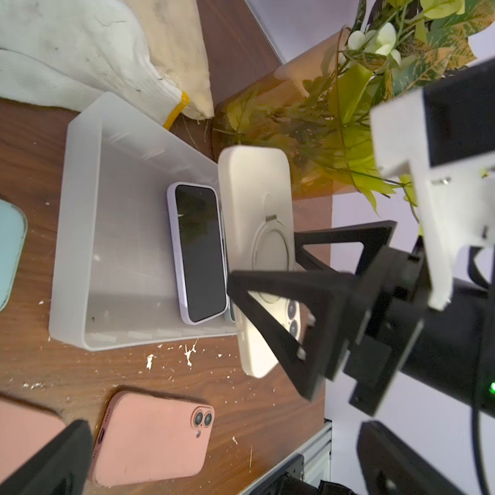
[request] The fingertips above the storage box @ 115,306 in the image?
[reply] No
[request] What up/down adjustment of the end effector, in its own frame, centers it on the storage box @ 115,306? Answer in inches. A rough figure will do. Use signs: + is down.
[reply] 3
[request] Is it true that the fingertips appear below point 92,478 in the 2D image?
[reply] No
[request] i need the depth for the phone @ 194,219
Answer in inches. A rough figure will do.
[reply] 13
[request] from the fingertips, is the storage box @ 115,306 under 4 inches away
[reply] No
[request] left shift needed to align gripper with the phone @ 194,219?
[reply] Yes
